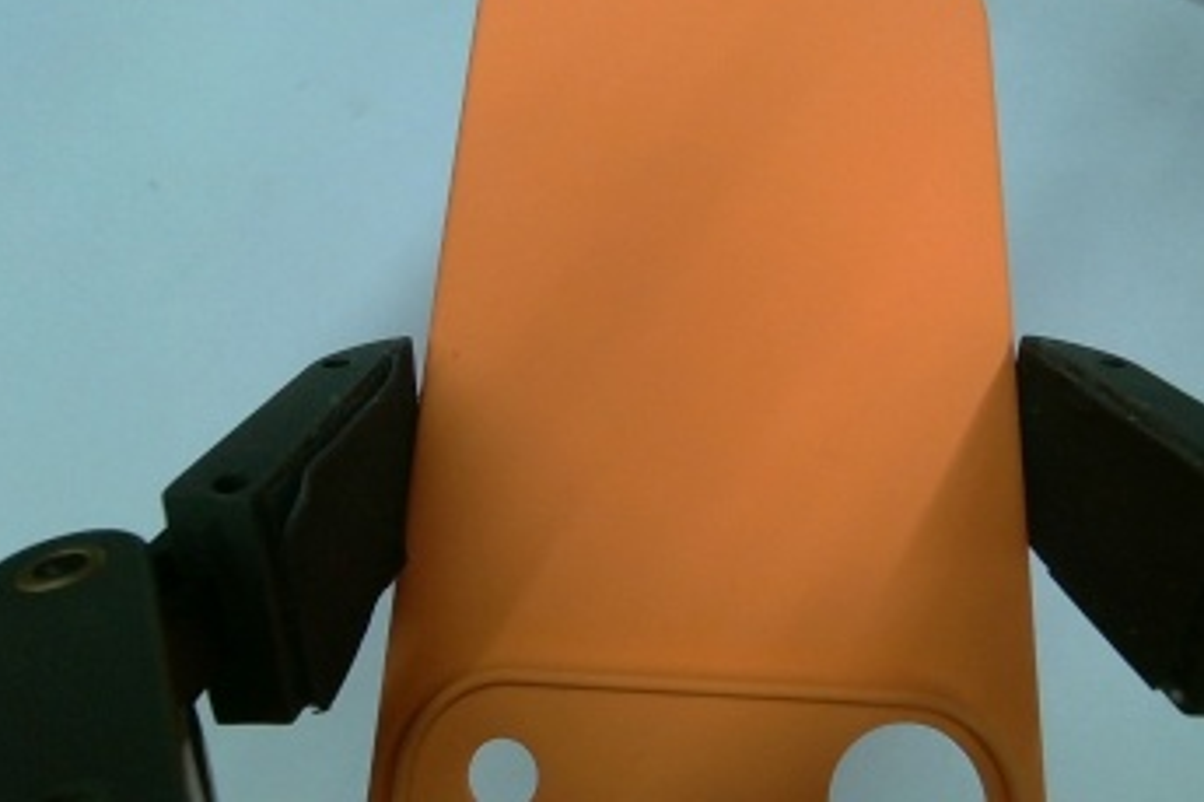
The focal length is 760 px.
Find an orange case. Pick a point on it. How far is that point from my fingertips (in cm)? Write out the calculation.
Where the fingertips would meet: at (732, 395), depth ≈ 11.2 cm
Orange case: at (712, 583), depth ≈ 8.3 cm
Forward = object depth - fingertip depth = 8.3 - 11.2 = -2.9 cm
Right of the fingertips ≈ -0.5 cm
Down from the fingertips ≈ 2.0 cm
Distance = √(forward² + right² + down²) = √((-2.9)² + (-0.5)² + 2.0²) = 3.6 cm
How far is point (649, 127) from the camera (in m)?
0.10
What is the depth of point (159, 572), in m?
0.06
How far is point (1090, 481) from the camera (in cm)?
7.9
